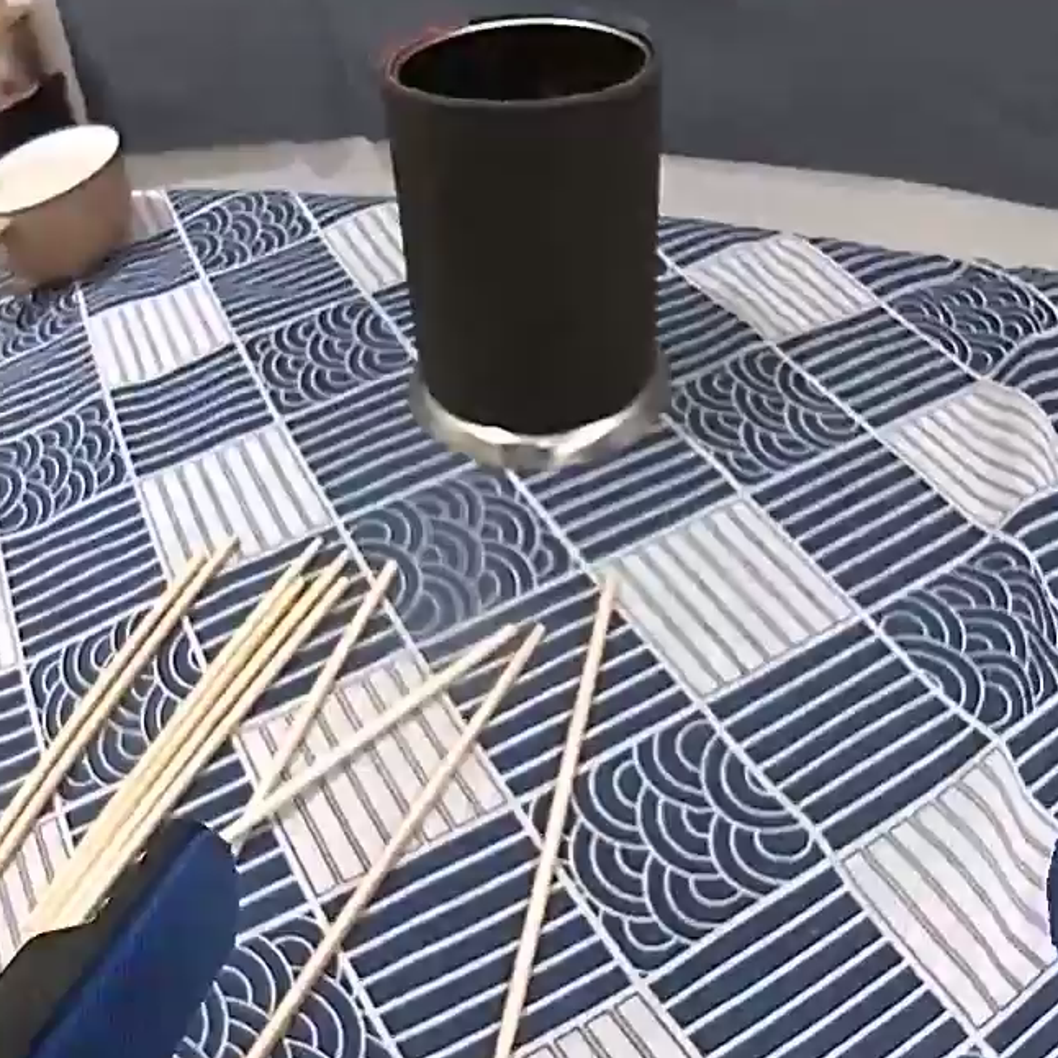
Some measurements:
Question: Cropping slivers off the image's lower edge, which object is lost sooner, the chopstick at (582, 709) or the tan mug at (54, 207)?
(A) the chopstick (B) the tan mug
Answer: (A) the chopstick

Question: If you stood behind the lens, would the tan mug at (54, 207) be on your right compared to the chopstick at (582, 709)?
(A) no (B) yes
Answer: (A) no

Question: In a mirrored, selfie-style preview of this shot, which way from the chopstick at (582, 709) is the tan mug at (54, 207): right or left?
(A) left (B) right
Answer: (B) right

